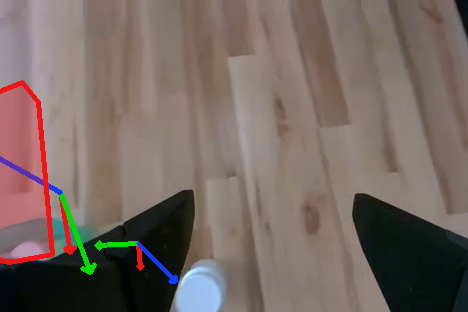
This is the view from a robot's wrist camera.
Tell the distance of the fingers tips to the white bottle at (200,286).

approx. 148 mm

